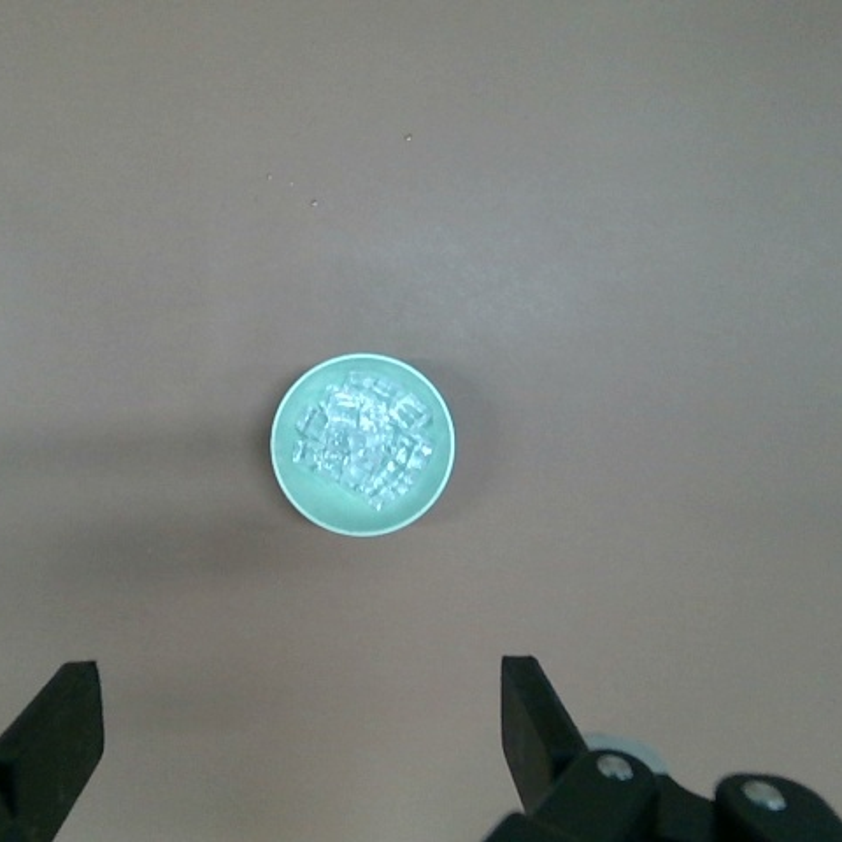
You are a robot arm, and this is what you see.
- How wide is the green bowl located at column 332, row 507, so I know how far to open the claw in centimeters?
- 13.6 centimeters
